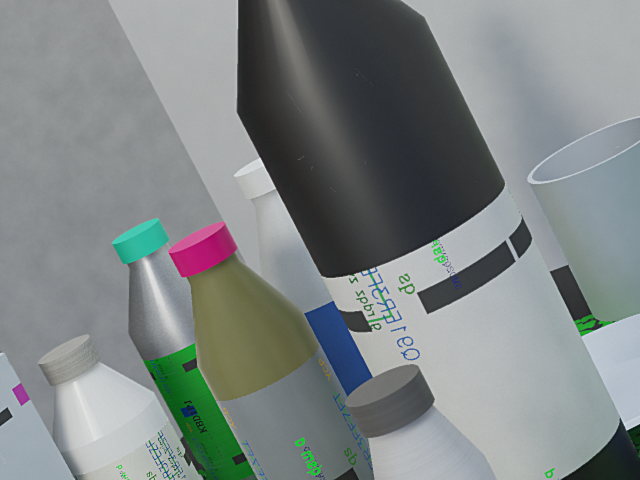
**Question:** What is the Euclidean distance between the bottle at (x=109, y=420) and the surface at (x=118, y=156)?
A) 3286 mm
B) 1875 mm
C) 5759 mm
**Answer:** A

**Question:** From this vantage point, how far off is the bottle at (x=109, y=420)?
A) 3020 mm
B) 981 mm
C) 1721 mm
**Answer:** B

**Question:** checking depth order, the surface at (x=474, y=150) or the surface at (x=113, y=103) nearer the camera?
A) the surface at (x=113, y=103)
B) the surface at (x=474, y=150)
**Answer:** B

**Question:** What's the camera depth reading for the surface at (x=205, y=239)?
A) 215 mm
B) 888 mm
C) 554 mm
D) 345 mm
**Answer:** B

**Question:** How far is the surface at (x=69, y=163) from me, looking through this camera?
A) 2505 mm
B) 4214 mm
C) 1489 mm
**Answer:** B

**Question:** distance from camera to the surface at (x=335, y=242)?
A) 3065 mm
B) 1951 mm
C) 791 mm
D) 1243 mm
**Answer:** C

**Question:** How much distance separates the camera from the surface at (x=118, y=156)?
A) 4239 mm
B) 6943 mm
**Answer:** A

